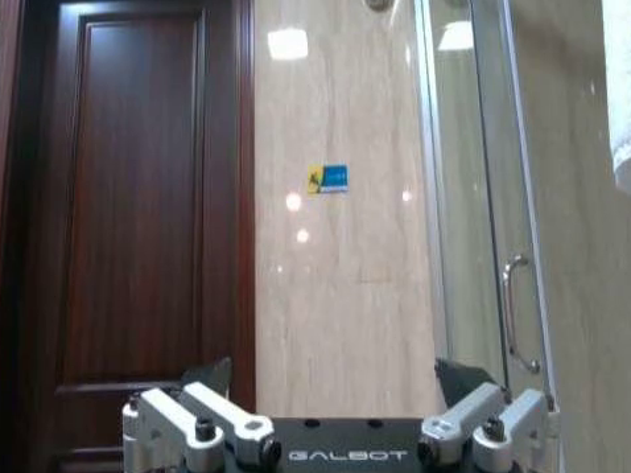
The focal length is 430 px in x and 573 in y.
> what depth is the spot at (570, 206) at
113.6 centimetres
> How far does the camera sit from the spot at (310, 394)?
113.9 centimetres
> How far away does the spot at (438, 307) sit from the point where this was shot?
114.8 centimetres
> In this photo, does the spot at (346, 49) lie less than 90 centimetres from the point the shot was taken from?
No
